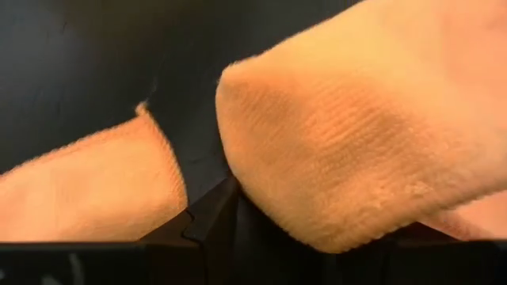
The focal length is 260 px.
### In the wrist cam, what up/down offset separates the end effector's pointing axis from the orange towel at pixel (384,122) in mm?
38 up

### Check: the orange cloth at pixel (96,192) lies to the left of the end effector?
Yes

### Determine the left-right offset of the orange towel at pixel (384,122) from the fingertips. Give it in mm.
24 to the right

